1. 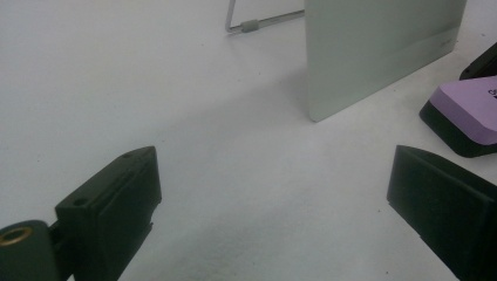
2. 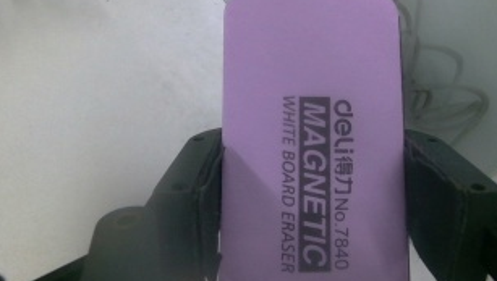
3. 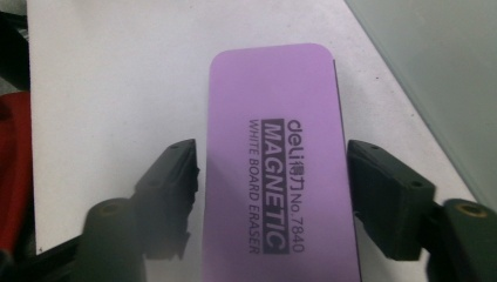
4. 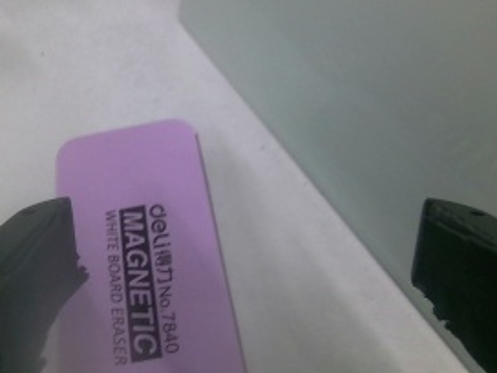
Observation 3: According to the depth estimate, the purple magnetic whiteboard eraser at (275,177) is 88 mm from the camera.
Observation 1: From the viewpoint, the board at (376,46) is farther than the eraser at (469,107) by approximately 28 mm.
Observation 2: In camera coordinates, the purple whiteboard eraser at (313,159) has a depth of 79 mm.
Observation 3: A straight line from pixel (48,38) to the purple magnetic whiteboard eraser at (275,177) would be 173 mm long.
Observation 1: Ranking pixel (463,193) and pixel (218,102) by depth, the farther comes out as pixel (218,102).
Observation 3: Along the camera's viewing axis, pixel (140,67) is 145 mm out.
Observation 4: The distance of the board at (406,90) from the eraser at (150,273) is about 92 mm.
